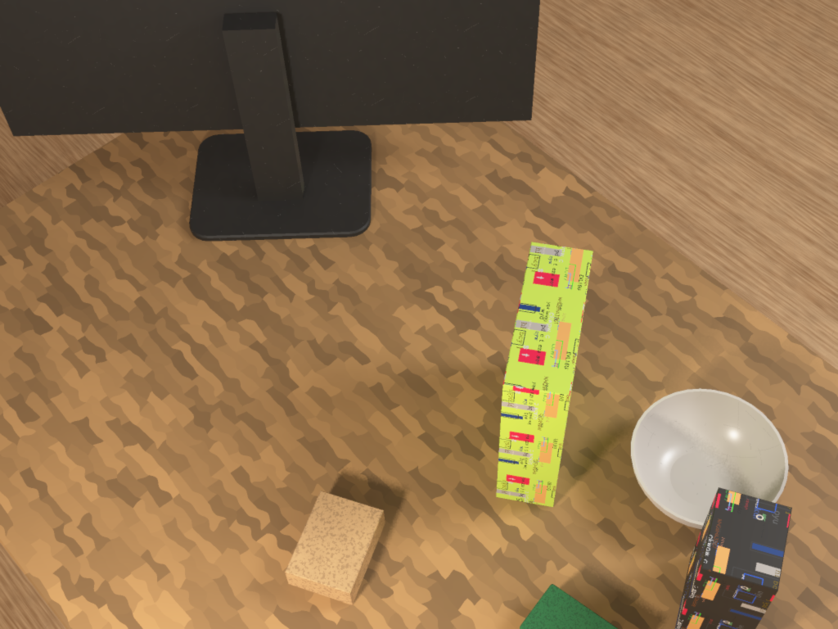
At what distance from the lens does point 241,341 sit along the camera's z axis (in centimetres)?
133.0

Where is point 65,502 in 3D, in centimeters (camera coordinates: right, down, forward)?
(-36.7, 19.5, 122.1)

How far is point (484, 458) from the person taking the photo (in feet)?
4.058

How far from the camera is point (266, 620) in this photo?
114.2 cm

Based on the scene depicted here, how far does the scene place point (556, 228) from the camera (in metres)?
1.411

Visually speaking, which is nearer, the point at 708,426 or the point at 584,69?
the point at 708,426

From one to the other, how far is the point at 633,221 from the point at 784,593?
47.9cm

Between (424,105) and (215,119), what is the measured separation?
242 millimetres

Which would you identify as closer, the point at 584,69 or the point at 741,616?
the point at 741,616

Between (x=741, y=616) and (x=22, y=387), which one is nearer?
(x=741, y=616)

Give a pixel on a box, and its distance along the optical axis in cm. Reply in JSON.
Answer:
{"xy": [541, 373], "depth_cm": 103.5}

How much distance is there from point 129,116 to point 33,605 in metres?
0.853

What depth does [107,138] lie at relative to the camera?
2.365m

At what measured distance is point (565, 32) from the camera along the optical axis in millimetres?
2506

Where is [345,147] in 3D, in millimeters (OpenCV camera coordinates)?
(-92, -211, 1483)

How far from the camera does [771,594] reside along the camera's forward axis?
0.994 metres

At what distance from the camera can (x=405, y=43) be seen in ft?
4.158

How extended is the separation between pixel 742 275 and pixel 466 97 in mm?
971
